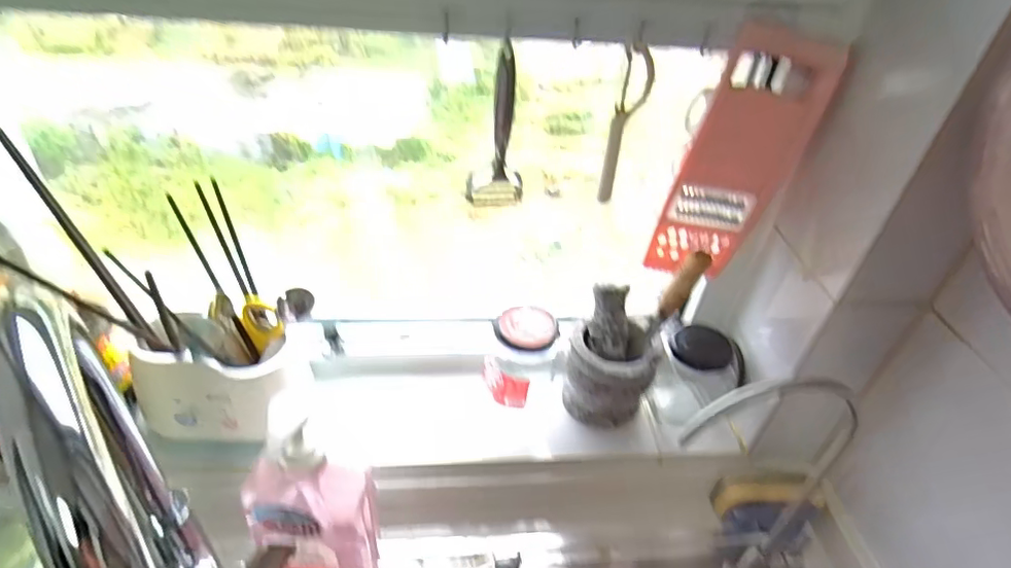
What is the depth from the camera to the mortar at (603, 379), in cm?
66.5
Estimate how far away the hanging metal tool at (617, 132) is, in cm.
52.5
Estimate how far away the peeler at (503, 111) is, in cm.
51.4
